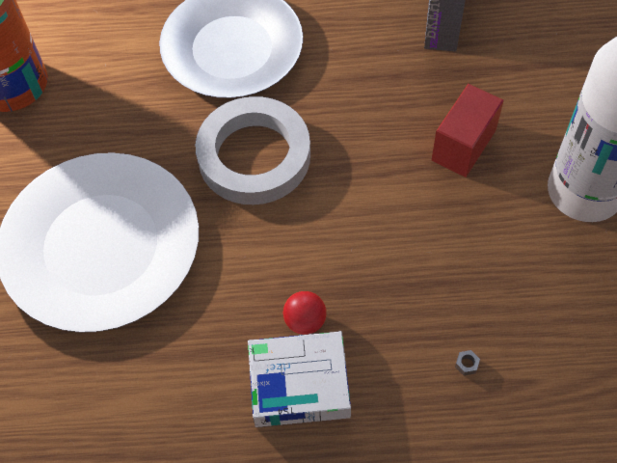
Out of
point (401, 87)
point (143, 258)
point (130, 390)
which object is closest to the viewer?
point (130, 390)

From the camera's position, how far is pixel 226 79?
101.0 cm

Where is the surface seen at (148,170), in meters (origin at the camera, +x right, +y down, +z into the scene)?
(-0.161, -0.062, 0.946)

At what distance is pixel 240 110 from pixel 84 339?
0.918 ft

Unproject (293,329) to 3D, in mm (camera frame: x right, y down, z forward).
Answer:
(-14, 89, 852)

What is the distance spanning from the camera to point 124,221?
0.931 metres

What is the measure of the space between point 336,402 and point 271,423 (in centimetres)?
6.3

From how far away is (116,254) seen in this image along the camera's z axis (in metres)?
0.914

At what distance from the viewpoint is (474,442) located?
0.820 metres

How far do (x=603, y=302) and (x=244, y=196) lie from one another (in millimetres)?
357

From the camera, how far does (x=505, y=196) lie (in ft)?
3.076

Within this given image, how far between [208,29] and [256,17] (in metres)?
0.055

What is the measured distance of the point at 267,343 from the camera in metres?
0.839

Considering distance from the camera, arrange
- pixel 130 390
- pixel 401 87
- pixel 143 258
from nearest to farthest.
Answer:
1. pixel 130 390
2. pixel 143 258
3. pixel 401 87

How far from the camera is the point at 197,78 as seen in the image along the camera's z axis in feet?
3.292

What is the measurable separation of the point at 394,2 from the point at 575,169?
1.046ft

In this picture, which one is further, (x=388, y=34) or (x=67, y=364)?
(x=388, y=34)

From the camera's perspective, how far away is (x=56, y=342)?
0.875 metres

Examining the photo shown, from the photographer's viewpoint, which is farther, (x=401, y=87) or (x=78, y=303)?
(x=401, y=87)

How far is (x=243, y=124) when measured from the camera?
98.1 centimetres

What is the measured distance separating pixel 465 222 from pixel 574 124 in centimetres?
14.8

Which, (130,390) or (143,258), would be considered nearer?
(130,390)

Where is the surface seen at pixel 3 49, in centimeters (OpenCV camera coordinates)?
(-29.9, -17.8, 92.0)
